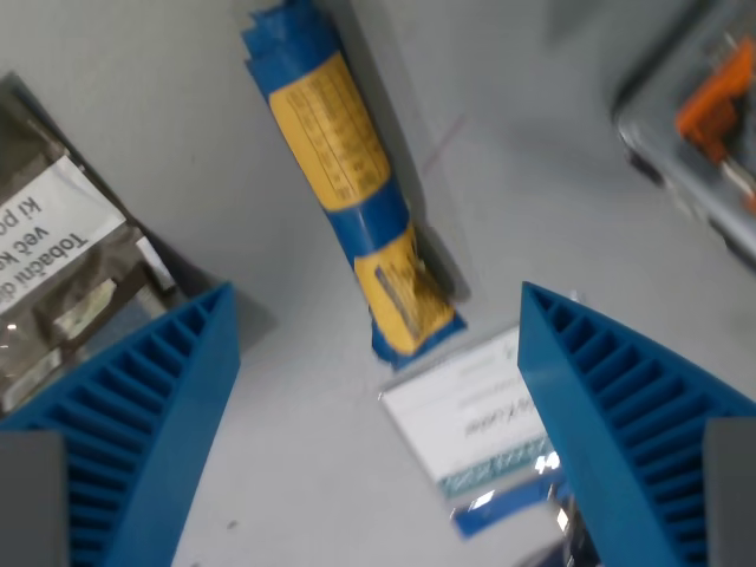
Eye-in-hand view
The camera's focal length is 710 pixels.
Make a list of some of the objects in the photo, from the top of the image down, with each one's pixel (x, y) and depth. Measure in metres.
blue and yellow tube: [300, 69]; 0.255 m
orange plastic object: [710, 113]; 0.268 m
gray plastic tray: [645, 117]; 0.275 m
white and blue packet: [470, 418]; 0.352 m

